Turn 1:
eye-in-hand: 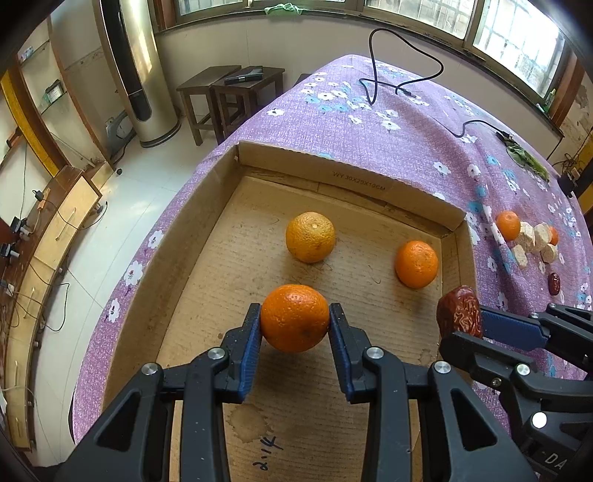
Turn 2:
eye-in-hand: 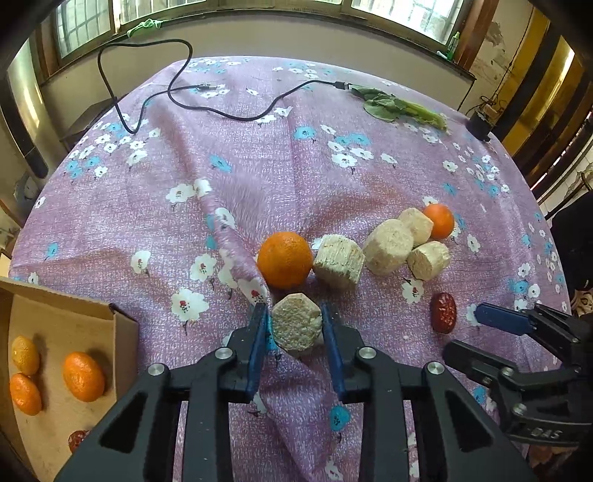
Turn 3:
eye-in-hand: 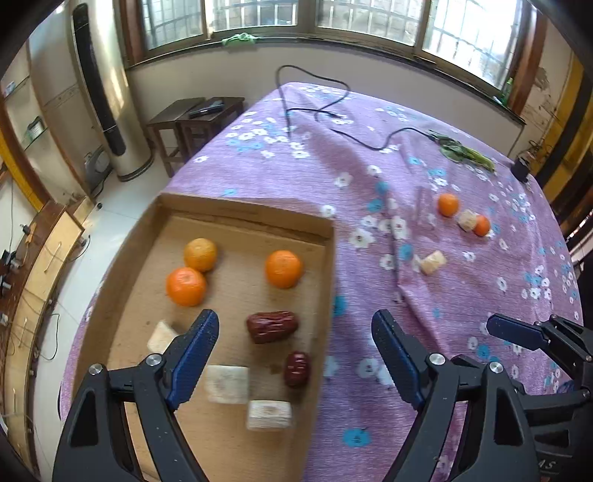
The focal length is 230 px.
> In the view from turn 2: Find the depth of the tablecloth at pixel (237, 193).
The camera is 174 mm from the tablecloth at pixel (237, 193).
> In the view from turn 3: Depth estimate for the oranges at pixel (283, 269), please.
Roughly 201 mm.
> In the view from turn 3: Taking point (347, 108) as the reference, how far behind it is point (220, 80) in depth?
Point (220, 80) is farther by 621 mm.
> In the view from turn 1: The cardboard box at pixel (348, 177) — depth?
It's 164 mm away.
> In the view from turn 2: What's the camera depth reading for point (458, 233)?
196 mm.
